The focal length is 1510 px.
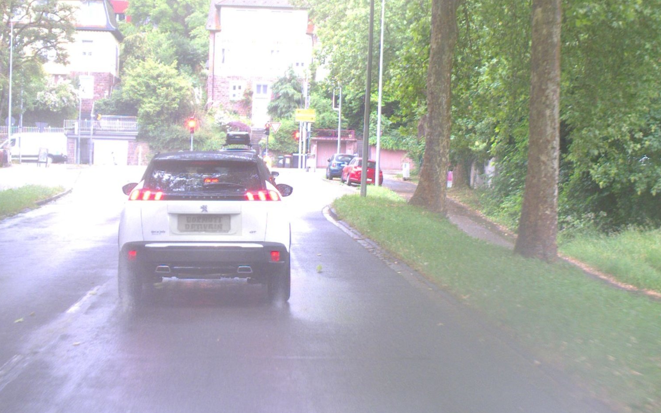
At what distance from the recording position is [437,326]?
13760 millimetres

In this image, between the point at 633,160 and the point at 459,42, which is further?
the point at 633,160

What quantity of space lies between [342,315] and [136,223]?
2.17m

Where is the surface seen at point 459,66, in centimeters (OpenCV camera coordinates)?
(322, -346, 3752)

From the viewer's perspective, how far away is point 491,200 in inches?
2664

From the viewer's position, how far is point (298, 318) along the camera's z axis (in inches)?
571

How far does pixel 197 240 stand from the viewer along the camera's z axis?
14.5 metres

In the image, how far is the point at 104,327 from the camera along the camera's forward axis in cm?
1433

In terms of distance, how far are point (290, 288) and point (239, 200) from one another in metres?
0.98

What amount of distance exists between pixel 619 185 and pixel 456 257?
27.1 metres

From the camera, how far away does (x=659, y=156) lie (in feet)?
156

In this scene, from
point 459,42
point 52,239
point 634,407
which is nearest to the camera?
point 634,407

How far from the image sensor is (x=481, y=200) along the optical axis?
222ft

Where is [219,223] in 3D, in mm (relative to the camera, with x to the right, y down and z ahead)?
(-1066, 162, 14448)

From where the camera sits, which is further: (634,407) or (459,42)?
(459,42)

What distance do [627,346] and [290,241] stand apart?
4251 mm

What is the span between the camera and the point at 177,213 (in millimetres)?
14455

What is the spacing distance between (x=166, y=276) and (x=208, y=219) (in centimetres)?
70

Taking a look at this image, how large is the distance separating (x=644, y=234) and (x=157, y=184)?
32936mm

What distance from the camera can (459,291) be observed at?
16.8 metres

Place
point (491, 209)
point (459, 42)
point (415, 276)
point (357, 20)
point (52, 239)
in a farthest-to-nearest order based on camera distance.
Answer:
1. point (357, 20)
2. point (491, 209)
3. point (459, 42)
4. point (415, 276)
5. point (52, 239)

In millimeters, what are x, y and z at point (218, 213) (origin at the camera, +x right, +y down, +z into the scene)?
(-1073, 70, 14466)
